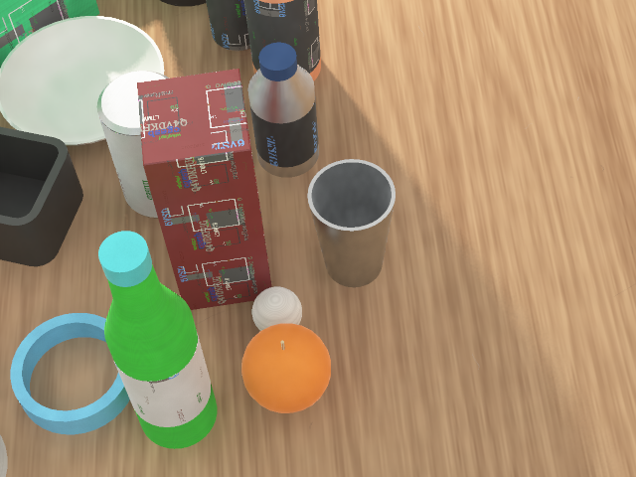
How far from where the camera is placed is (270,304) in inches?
35.54

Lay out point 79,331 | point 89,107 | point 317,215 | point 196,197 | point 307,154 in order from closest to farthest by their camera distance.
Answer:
point 196,197
point 317,215
point 79,331
point 307,154
point 89,107

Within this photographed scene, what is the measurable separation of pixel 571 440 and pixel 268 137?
13.63 inches

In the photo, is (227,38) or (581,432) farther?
(227,38)

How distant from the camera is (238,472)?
2.854 ft

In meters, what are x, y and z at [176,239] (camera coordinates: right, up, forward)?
(-0.105, -0.001, 0.861)

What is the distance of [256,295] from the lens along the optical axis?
3.096 ft

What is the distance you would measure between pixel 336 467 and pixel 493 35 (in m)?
0.455

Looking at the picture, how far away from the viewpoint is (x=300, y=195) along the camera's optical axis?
1.007 meters

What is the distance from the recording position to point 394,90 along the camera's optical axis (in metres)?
1.066

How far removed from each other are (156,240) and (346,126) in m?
0.201

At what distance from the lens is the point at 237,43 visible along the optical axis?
1087 millimetres

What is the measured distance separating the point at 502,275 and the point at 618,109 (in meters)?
0.208

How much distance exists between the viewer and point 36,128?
1044 mm

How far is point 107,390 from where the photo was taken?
912 millimetres

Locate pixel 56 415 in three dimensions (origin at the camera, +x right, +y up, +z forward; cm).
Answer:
(-19.7, -13.3, 87.6)

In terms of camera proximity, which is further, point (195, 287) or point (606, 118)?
point (606, 118)
